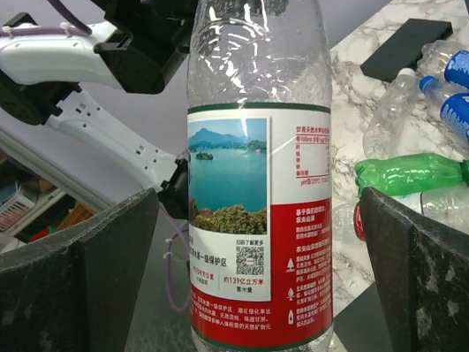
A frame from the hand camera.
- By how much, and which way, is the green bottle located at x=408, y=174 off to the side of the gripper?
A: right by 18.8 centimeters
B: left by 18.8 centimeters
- A: right by 18.8 centimeters
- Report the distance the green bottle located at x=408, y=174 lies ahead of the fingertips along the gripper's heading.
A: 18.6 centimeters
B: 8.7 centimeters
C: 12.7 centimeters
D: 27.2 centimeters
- A: 18.6 centimeters
